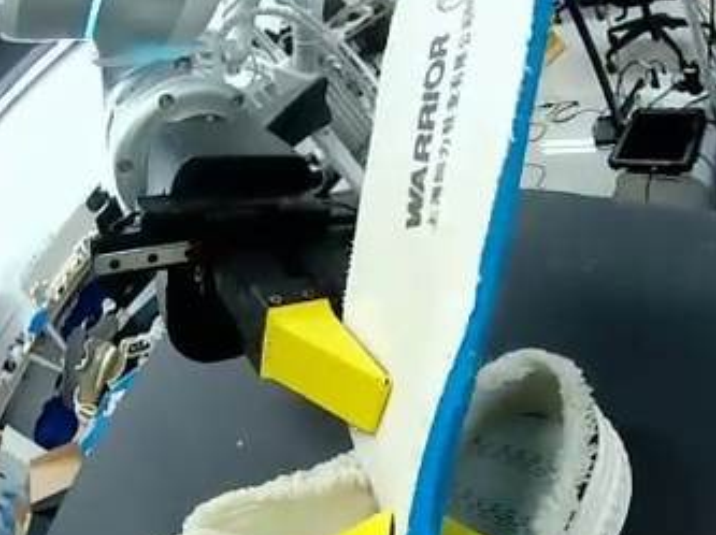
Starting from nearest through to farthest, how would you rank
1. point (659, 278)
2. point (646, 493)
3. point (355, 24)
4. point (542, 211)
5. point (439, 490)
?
point (439, 490) → point (646, 493) → point (659, 278) → point (542, 211) → point (355, 24)

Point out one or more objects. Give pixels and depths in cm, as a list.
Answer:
- insole [452,166]: 10.5 cm

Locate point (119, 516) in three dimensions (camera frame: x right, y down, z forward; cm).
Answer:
(-24.3, 22.7, 35.0)

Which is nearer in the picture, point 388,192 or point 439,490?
point 439,490

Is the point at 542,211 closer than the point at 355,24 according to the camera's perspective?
Yes

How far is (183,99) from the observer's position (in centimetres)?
23.5

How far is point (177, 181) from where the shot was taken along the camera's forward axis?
17.5cm

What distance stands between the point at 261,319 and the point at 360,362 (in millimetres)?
33

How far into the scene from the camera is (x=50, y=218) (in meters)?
3.655

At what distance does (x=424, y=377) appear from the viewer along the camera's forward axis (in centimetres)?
10.2

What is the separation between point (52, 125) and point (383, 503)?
4835mm

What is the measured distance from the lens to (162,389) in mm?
461

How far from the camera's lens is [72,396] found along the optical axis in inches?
43.67

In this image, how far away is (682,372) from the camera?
149 millimetres

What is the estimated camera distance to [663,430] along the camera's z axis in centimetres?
13.9

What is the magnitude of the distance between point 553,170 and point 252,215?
167.8 cm

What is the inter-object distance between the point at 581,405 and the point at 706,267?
0.416 ft

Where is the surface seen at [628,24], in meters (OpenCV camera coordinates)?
(1.344, -1.374, 1.853)
